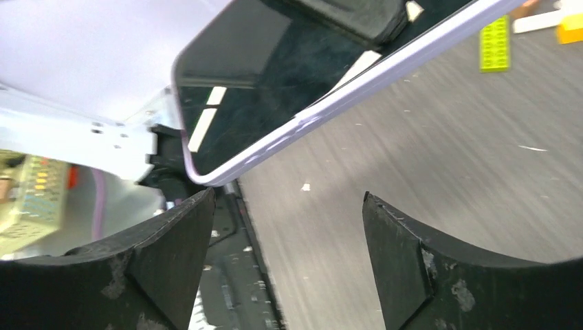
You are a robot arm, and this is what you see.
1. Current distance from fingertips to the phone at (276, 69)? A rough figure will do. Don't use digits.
six centimetres
